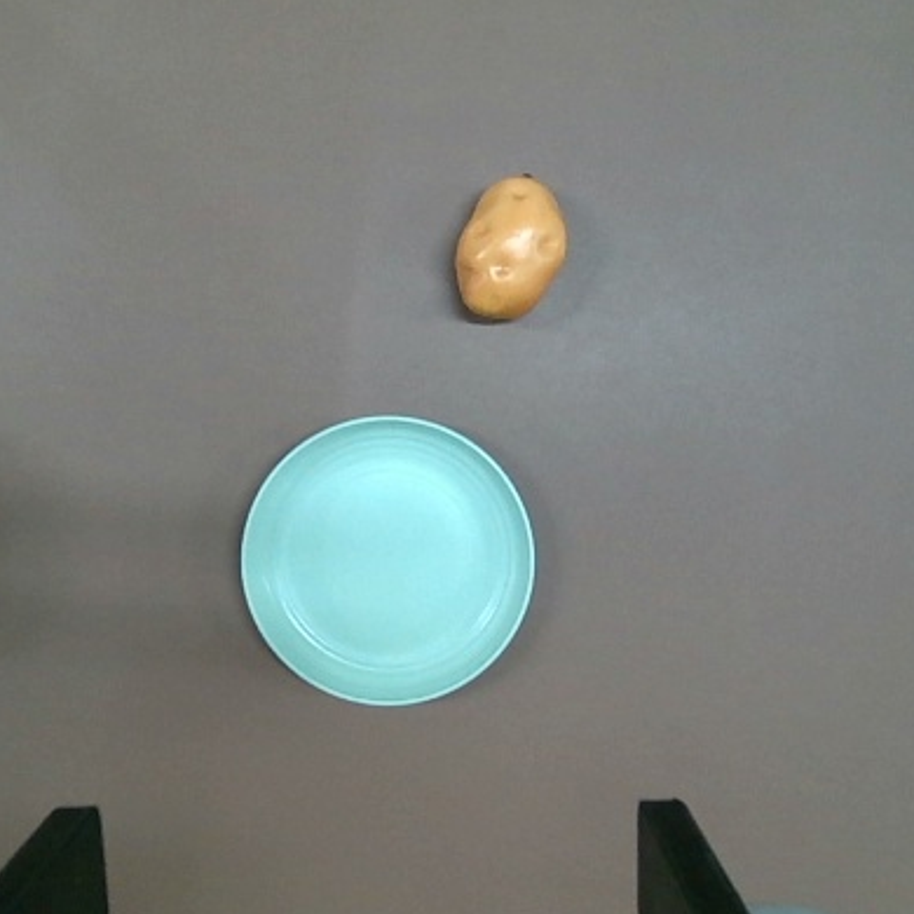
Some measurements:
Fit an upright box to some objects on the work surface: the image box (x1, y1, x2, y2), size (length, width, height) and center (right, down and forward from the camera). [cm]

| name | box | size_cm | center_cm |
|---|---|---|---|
| turquoise plate | [241, 417, 534, 705] | [19.3, 19.2, 2.0] | [-4.8, 7.2, 62.1] |

